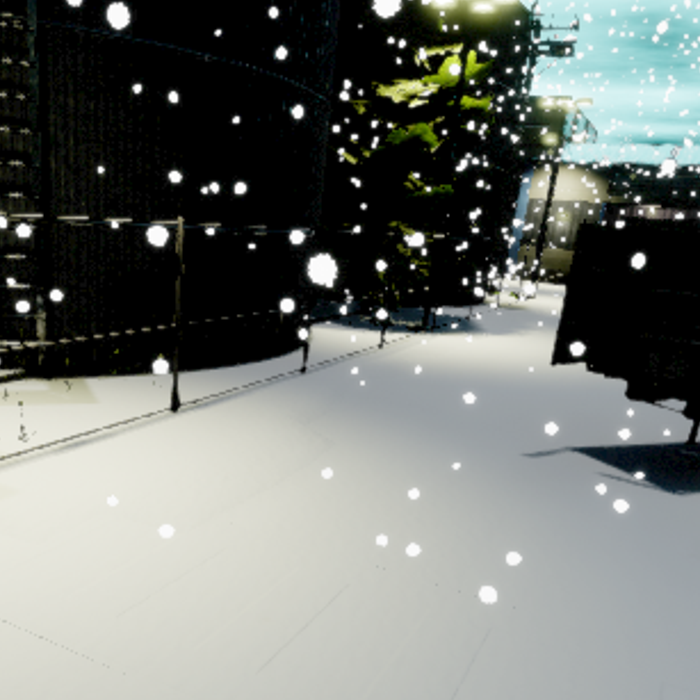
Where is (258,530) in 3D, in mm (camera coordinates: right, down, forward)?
(-1054, 2080, 8055)

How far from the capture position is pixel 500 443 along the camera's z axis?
1293cm

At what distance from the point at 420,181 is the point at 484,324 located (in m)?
6.19

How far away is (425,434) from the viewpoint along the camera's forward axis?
513 inches

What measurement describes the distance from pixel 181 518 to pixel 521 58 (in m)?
32.5

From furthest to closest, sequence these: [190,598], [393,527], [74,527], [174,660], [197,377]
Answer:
1. [197,377]
2. [393,527]
3. [74,527]
4. [190,598]
5. [174,660]

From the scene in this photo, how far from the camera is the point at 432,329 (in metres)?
25.7

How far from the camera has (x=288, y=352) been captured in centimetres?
1922

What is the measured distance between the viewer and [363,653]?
5.83 m

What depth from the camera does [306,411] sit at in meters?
13.5

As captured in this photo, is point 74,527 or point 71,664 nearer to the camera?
point 71,664

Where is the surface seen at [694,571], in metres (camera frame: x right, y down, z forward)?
(3.82, 2.54, 8.40)

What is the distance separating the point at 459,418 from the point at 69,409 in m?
7.28

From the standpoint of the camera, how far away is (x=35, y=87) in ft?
41.5

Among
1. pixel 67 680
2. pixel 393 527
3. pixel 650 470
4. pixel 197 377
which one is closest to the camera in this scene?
pixel 67 680

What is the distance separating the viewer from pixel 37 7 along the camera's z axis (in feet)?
41.9

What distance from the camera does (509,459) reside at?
39.5 ft

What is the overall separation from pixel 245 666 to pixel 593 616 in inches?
139

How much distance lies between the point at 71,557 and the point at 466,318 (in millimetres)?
24373

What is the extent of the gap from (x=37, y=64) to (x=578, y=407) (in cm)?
1239

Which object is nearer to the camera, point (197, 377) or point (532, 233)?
point (197, 377)

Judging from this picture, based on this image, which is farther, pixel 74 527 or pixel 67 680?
pixel 74 527

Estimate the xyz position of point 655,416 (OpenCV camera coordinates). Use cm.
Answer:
(639, 157, 1644)
